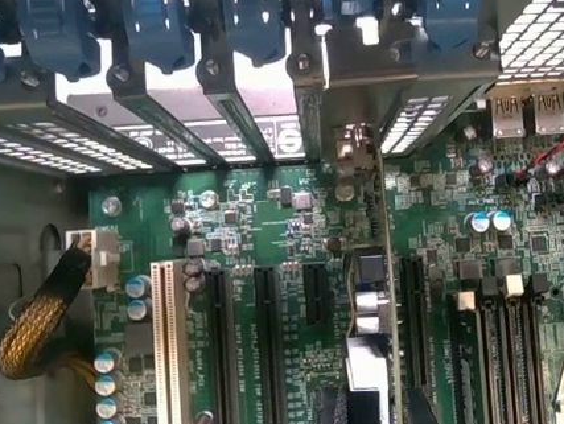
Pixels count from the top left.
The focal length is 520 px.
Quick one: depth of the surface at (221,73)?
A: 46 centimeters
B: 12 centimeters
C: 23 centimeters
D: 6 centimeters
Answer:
B: 12 centimeters
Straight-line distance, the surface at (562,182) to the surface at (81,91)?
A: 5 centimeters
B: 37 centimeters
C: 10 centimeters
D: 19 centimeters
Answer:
D: 19 centimeters
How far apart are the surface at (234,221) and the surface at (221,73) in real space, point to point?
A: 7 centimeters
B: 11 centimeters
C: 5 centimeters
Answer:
B: 11 centimeters
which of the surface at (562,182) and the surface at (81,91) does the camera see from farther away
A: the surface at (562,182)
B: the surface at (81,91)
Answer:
A: the surface at (562,182)
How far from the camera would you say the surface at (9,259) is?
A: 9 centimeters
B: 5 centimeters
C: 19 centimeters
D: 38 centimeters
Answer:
C: 19 centimeters
